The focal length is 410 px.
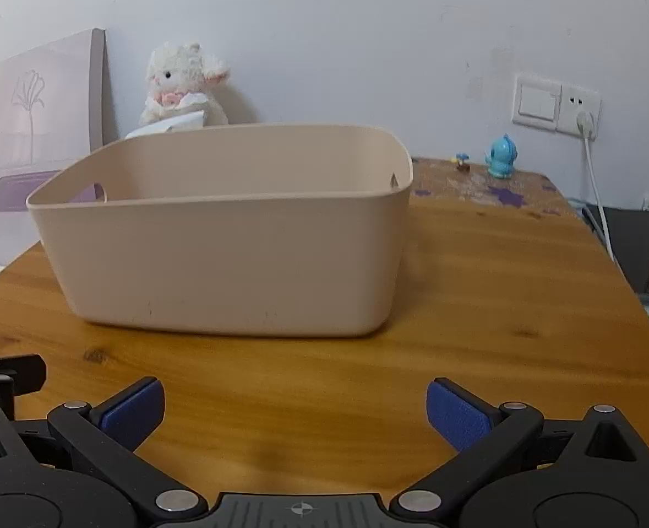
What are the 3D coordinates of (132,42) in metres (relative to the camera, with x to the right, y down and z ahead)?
(-0.375, -0.450, 0.669)

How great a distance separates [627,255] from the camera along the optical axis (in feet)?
1.799

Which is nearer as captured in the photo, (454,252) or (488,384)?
(488,384)

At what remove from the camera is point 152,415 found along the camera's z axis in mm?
111

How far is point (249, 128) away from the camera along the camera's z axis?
400 millimetres

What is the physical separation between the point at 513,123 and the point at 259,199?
606 millimetres

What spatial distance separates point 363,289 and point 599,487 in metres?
0.211

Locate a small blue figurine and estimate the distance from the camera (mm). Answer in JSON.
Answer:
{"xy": [502, 156], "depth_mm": 619}

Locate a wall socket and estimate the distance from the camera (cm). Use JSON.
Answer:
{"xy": [578, 108], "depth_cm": 59.9}

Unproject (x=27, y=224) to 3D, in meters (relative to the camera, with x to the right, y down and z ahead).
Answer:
(-0.706, -0.107, 0.790)

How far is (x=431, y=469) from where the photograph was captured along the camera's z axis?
207 millimetres

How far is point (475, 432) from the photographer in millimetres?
98

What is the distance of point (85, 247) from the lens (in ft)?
0.828

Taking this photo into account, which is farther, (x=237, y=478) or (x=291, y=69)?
(x=291, y=69)

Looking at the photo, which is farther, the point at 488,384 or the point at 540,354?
the point at 540,354

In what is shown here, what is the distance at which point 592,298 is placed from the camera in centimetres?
34.5

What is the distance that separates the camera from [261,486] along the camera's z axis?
0.198 meters

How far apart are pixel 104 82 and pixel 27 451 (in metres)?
0.881

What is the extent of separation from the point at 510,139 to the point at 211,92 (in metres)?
0.537
